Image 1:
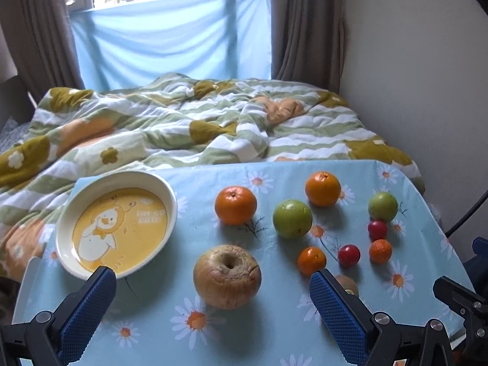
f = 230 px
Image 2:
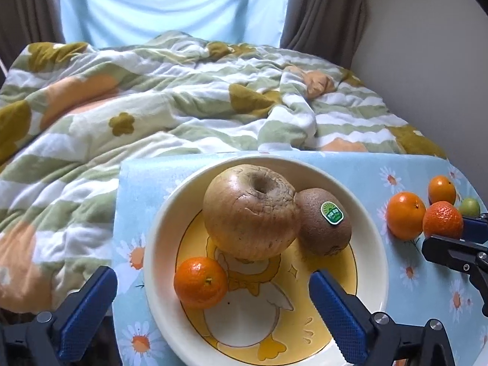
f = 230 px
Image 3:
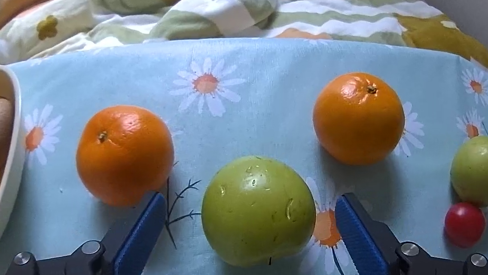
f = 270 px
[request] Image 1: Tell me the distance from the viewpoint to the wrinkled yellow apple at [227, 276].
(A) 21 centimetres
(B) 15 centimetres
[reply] A
